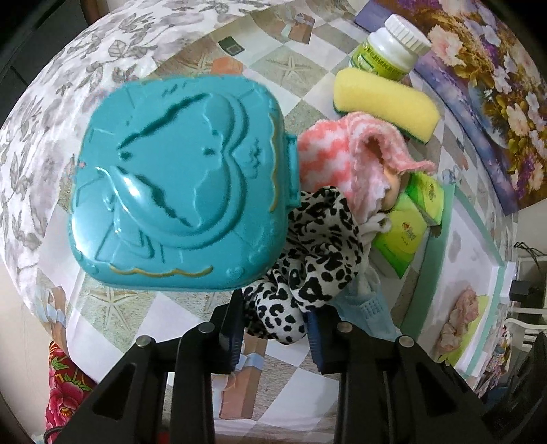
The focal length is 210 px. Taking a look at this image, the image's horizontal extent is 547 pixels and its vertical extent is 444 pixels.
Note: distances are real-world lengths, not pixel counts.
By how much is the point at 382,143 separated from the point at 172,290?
12.6 cm

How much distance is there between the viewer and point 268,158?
0.062 meters

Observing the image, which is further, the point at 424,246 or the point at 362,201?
the point at 424,246

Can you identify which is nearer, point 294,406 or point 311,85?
point 294,406

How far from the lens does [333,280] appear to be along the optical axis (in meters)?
0.085

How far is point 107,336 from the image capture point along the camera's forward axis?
0.114 meters

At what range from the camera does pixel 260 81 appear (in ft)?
0.508

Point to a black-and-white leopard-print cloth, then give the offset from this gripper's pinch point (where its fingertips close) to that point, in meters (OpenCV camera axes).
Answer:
[318, 253], offset (0.021, -0.026, -0.037)

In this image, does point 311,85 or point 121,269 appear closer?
point 121,269

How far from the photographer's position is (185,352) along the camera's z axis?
0.062 meters

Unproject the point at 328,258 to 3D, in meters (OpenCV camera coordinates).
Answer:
(0.024, 0.010, 0.089)

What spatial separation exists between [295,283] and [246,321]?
32mm

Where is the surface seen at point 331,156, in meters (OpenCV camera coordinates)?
(0.035, -0.047, 0.116)

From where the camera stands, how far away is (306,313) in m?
0.091

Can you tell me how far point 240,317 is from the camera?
88 mm

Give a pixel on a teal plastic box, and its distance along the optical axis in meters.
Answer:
[178, 184], 0.053 meters

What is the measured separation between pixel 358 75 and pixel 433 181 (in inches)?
5.14

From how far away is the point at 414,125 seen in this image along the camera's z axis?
0.400 ft
